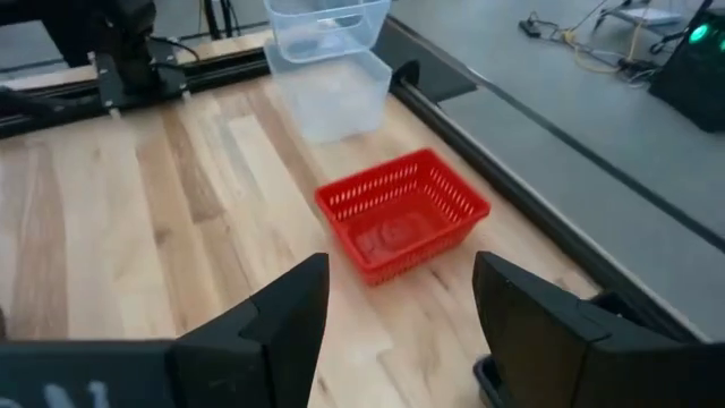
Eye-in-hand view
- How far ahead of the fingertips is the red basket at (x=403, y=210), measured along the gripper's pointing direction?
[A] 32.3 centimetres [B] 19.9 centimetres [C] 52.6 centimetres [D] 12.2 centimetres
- A
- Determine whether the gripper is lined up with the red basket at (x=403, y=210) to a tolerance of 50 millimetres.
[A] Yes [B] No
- B
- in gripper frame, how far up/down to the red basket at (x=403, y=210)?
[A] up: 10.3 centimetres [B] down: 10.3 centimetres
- B
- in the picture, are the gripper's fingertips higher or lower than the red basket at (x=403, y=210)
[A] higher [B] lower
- B
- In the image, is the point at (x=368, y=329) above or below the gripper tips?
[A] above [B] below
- B
